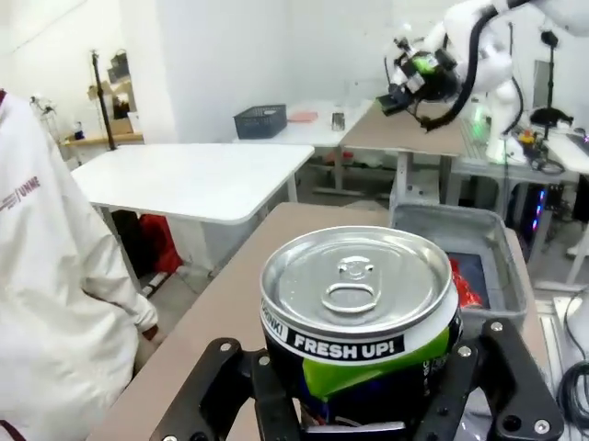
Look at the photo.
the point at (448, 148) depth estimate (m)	1.44
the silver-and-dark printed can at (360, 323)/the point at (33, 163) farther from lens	point at (33, 163)
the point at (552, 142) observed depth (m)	1.41
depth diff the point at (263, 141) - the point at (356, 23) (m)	-0.78
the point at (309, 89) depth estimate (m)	3.03
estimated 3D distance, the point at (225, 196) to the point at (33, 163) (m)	0.61
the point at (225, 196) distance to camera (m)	0.96
